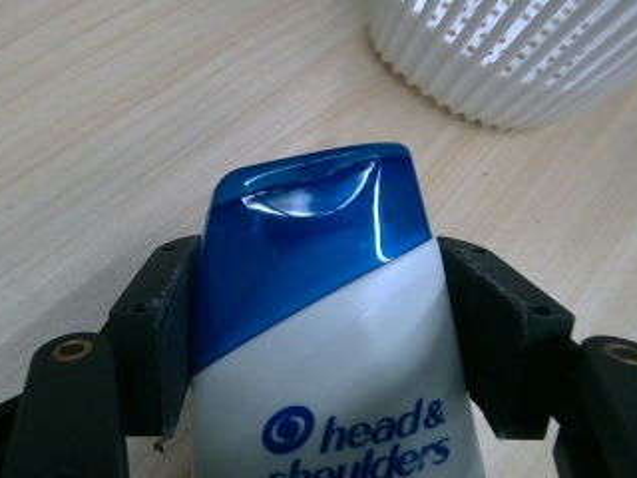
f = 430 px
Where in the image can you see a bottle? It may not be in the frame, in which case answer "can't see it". <327, 299>
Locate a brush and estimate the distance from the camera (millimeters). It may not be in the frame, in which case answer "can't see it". can't see it
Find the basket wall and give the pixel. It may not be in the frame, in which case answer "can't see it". <524, 48>
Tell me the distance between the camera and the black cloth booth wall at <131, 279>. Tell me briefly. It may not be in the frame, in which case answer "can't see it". can't see it
